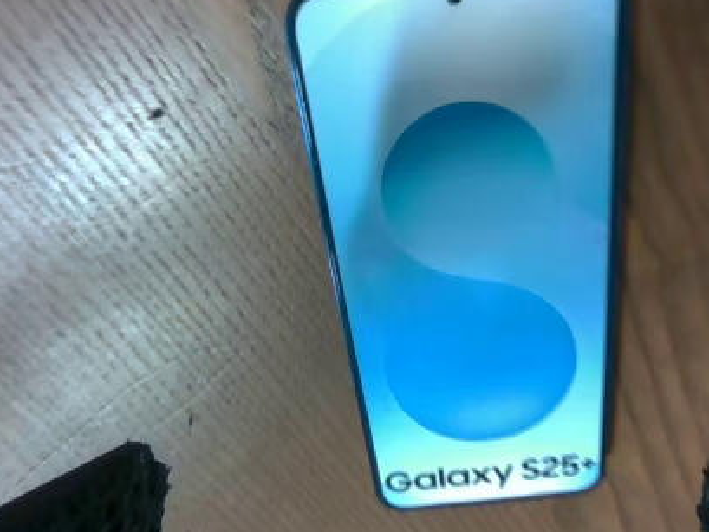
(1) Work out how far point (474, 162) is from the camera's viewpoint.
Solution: 137 millimeters
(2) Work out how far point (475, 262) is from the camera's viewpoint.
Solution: 148 millimeters
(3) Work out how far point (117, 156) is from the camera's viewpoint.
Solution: 153 millimeters
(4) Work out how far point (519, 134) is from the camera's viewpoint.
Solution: 134 millimeters
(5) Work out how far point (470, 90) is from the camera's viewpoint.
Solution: 131 millimeters
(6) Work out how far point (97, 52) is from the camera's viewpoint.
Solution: 142 millimeters
